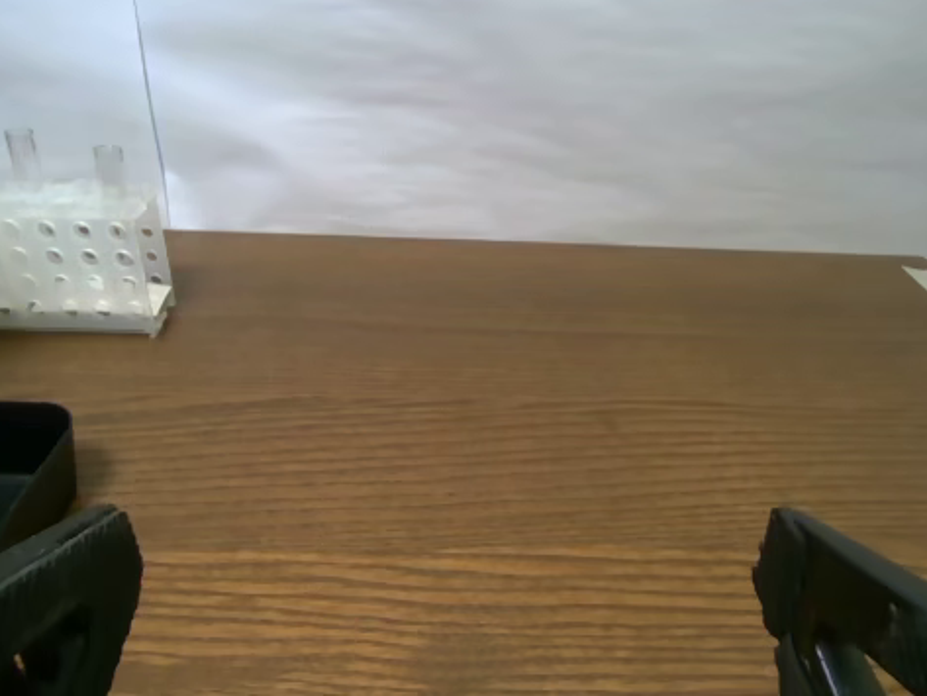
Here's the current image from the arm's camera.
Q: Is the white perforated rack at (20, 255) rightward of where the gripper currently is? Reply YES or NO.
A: NO
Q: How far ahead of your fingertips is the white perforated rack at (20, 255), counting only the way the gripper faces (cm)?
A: 29.8
